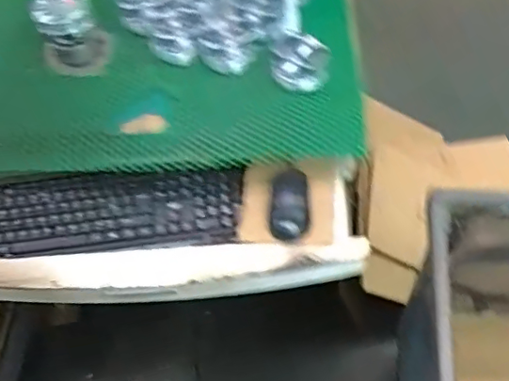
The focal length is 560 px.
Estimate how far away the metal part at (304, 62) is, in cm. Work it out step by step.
Edges: (300, 32), (300, 92)
Physical size ≈ 9.3 cm
Size in the image = 92 - 32 = 60 px
Distance from the camera = focal length · physical size / size in the image = 560 · 9.3 / 60 = 86.8 cm
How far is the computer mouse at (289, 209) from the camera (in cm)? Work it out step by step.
Edges: (289, 166), (289, 242)
Physical size ≈ 10.9 cm
Size in the image = 242 - 166 = 76 px
Distance from the camera = focal length · physical size / size in the image = 560 · 10.9 / 76 = 80.3 cm
